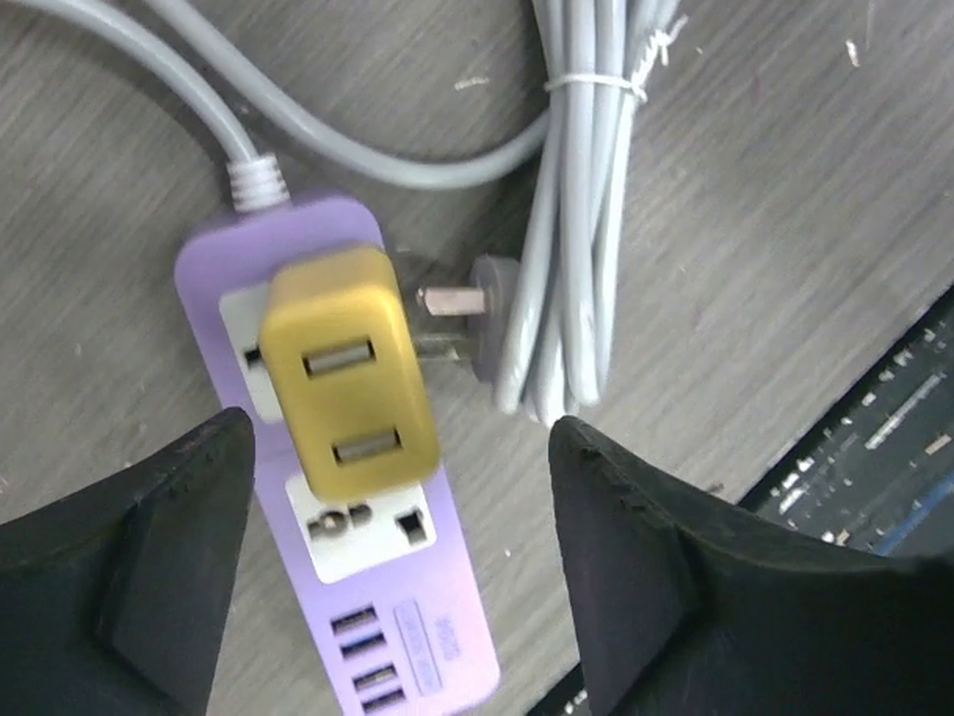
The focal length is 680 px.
Would the yellow plug turn out too wide for fingers spreading to 5.2cm? (yes/no)
Answer: No
The purple power strip is where the yellow plug needs to go. Does it have to move closer to the camera or farther from the camera?
Answer: Farther
quick one: in the image, would the purple power strip go down or up to get to the yellow plug?
Answer: Up
